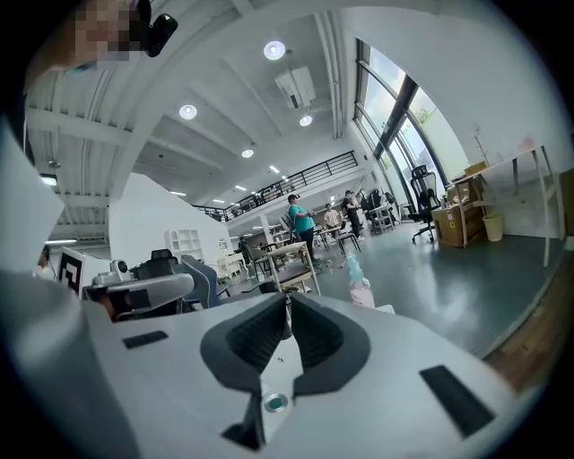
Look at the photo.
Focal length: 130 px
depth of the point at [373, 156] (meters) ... 4.01
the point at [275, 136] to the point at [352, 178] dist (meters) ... 4.13
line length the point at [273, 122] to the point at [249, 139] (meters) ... 1.43
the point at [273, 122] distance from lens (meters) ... 4.88
